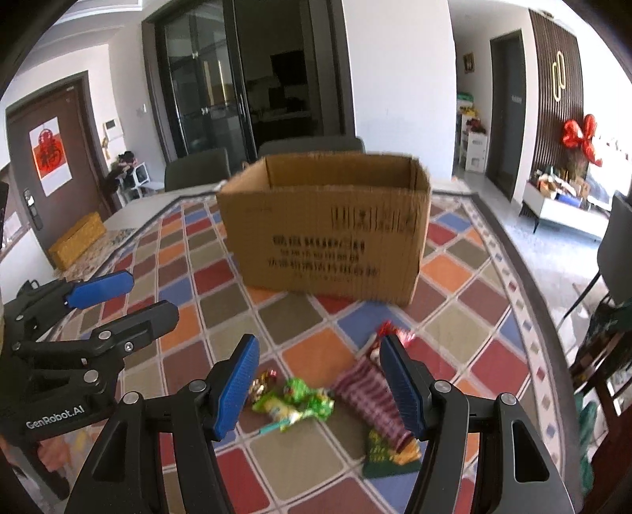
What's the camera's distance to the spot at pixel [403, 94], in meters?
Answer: The spot at pixel [403, 94] has a depth from the camera of 1.012 m.
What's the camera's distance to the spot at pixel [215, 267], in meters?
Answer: The spot at pixel [215, 267] has a depth from the camera of 0.397 m.
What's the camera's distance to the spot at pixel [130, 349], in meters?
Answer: The spot at pixel [130, 349] has a depth from the camera of 0.086 m.
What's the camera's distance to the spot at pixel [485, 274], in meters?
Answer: The spot at pixel [485, 274] has a depth from the camera of 0.314 m.
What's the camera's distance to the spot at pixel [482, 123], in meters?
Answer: The spot at pixel [482, 123] has a depth from the camera of 2.408 m.
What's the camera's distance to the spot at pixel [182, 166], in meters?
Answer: The spot at pixel [182, 166] has a depth from the camera of 0.891 m.
